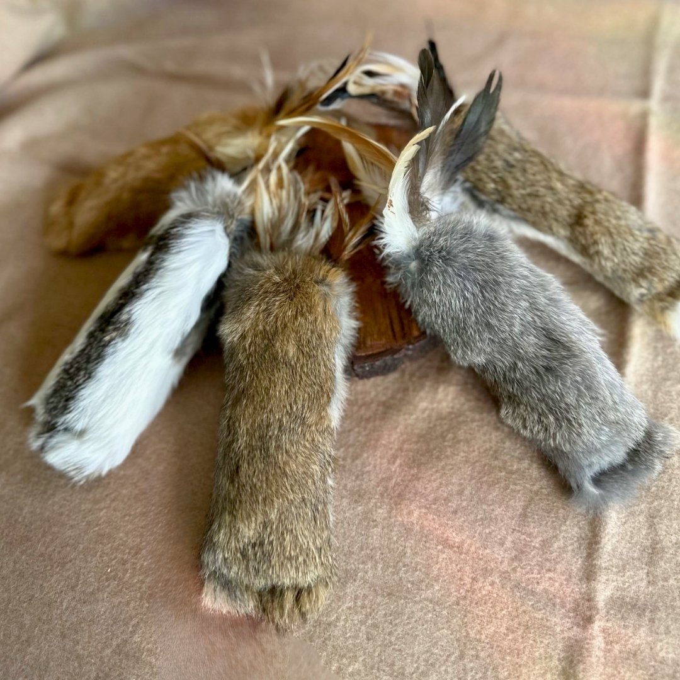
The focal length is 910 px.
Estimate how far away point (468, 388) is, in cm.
40.0
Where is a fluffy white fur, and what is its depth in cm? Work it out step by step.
Location: (143, 343)
Edge pixels: (69, 474), (230, 180)
Size in the image = sqrt((230 - 69)**2 + (474 - 180)**2) = 335 px
Actual size ~ 13.7 cm
Distance from the camera = focal length * actual size / size in the image = 910 * 13.7 / 335 = 37.2 cm
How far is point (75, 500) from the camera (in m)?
0.380
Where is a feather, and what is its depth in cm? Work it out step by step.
Location: (346, 136)
Edge pixels: (279, 121), (395, 159)
Size in the image = sqrt((395 - 279)**2 + (159 - 121)**2) = 122 px
Actual size ~ 5.1 cm
Distance from the camera = focal length * actual size / size in the image = 910 * 5.1 / 122 = 38.0 cm
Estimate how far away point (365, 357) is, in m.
0.387
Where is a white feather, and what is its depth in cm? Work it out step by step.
Location: (398, 204)
Edge pixels: (390, 256), (419, 133)
Size in the image = sqrt((419 - 390)**2 + (256 - 133)**2) = 126 px
Actual size ~ 5.1 cm
Distance from the camera = focal length * actual size / size in the image = 910 * 5.1 / 126 = 36.8 cm
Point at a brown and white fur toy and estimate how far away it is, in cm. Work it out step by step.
Location: (279, 412)
Edge pixels: (262, 616), (296, 177)
Size in the image = sqrt((296 - 262)**2 + (616 - 177)**2) = 440 px
Actual size ~ 17.1 cm
Distance from the camera = focal length * actual size / size in the image = 910 * 17.1 / 440 = 35.4 cm
